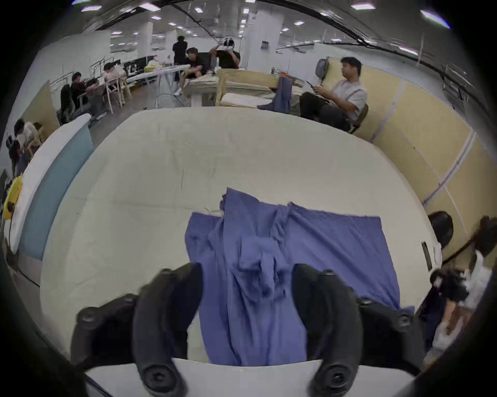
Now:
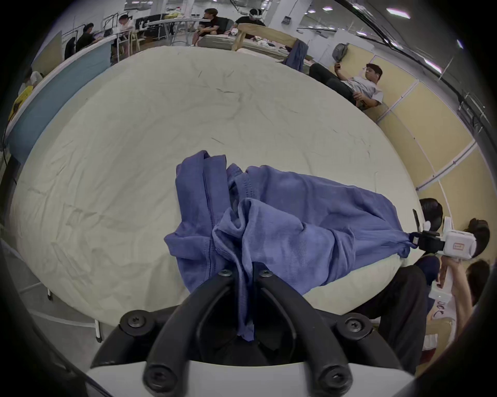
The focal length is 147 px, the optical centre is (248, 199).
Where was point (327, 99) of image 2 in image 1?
[323, 154]
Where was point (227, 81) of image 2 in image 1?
[210, 188]
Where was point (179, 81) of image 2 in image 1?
[160, 201]
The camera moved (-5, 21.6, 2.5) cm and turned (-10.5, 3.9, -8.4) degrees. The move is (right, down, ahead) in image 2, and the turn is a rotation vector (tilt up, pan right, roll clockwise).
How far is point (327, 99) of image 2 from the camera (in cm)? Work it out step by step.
In image 1: (323, 154)
Lens distortion: too large to triangulate
Estimated depth ~ 52.1 cm
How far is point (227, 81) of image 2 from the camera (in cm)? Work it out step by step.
In image 1: (210, 188)
Lens distortion: too large to triangulate
Estimated depth ~ 31.6 cm
